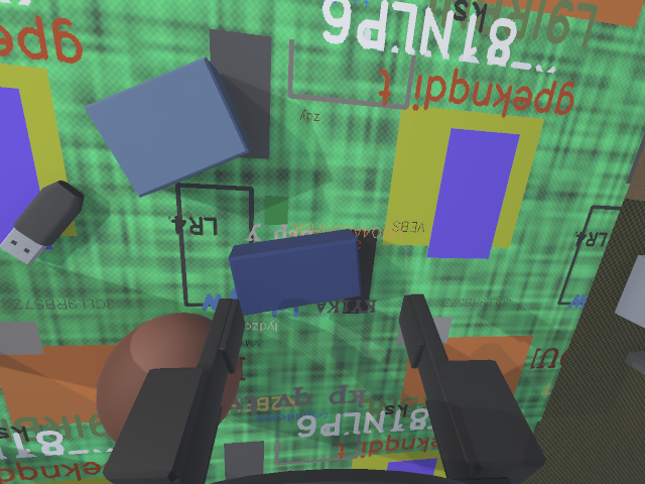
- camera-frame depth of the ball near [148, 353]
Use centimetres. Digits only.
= 11.0
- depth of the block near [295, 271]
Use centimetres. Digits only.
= 13.2
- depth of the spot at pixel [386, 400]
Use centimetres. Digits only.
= 18.7
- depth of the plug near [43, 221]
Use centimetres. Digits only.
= 12.3
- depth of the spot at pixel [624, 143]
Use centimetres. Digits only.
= 15.5
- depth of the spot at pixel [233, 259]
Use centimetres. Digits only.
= 12.7
